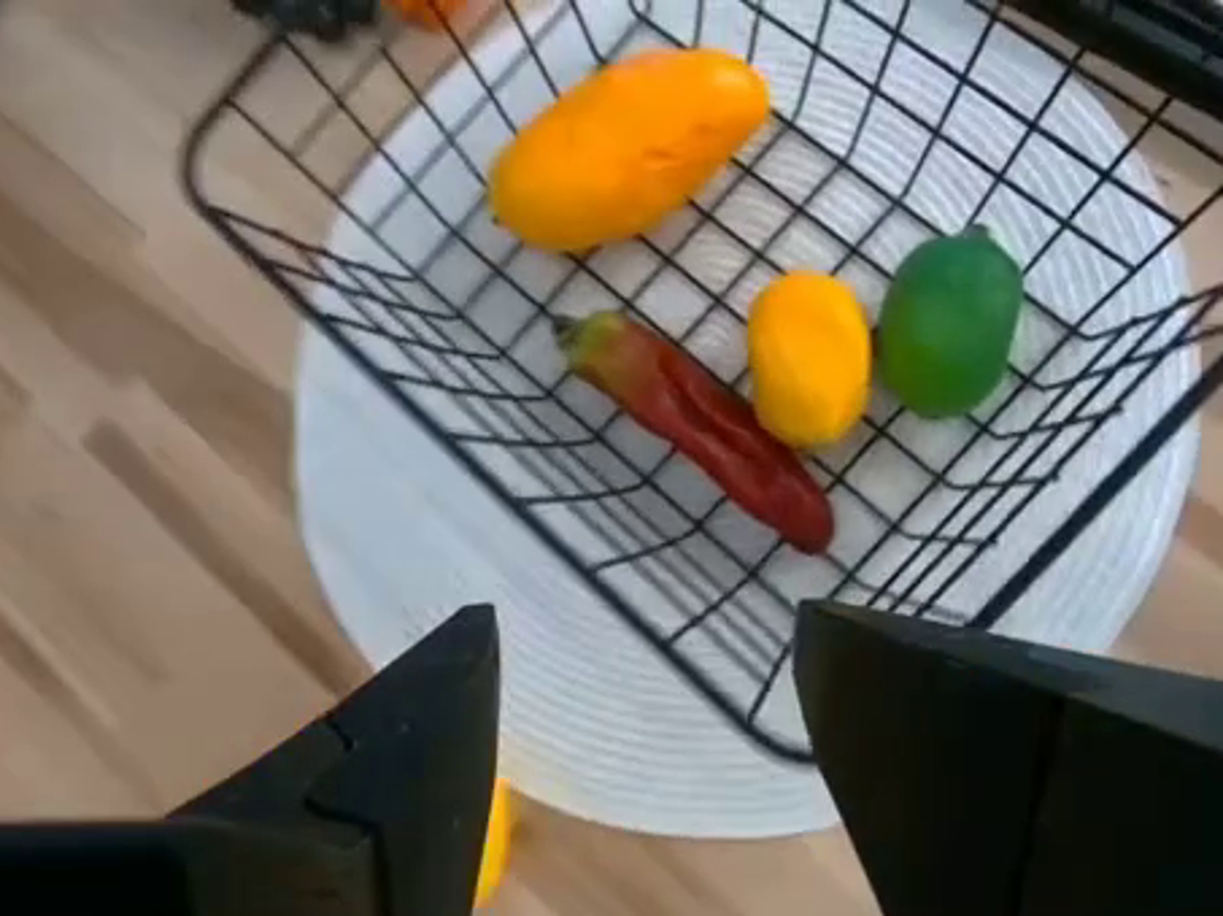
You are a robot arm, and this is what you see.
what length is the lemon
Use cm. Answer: about 6.6 centimeters
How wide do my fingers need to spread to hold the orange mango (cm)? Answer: about 6.0 centimeters
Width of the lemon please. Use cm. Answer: about 4.3 centimeters
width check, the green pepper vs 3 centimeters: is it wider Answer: yes
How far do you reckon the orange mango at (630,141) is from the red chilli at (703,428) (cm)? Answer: about 11.3 centimeters
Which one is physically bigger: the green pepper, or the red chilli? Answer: the red chilli
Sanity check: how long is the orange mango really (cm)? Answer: about 11.1 centimeters
